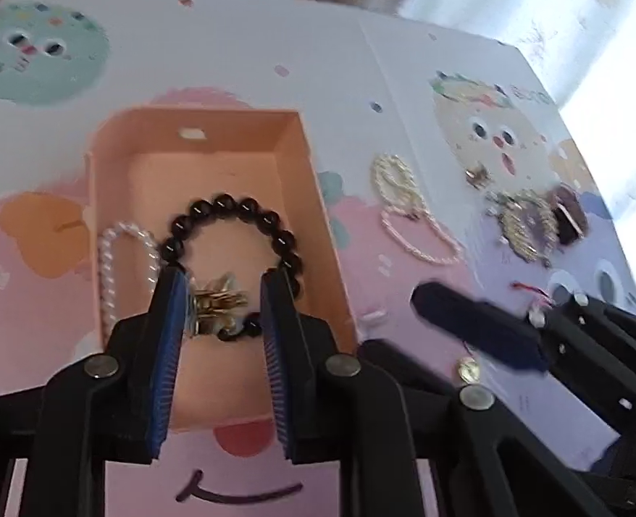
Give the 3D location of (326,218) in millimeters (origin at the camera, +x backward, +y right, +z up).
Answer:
(-254, 5, 23)

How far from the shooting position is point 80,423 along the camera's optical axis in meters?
0.06

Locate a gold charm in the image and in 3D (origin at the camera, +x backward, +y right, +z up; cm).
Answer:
[469, 367], at (-31.4, 11.4, -8.4)

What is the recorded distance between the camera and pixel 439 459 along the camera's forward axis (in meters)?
0.08

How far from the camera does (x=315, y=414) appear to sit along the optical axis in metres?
0.08

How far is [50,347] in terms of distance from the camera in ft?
0.68

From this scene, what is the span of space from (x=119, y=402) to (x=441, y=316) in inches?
4.62

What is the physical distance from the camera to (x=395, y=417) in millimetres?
75

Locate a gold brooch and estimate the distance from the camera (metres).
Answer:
[526, 222], 0.406 metres

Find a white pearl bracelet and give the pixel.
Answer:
(121,255)

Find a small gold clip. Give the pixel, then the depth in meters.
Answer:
[215,302], 0.253 meters

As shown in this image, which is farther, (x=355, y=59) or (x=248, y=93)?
(x=355, y=59)

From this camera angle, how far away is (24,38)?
0.856 ft

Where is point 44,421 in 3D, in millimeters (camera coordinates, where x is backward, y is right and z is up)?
(-62, -44, -31)

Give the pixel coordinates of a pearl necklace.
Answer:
[411,211]

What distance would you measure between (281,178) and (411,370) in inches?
7.47

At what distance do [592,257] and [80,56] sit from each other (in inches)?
21.52

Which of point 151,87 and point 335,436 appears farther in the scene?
point 151,87

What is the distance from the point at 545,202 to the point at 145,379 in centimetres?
42.8

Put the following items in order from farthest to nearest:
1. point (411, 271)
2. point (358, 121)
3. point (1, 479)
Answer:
1. point (358, 121)
2. point (411, 271)
3. point (1, 479)

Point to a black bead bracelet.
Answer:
(237,211)

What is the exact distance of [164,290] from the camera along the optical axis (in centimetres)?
10.8

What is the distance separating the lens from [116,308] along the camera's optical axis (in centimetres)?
22.6
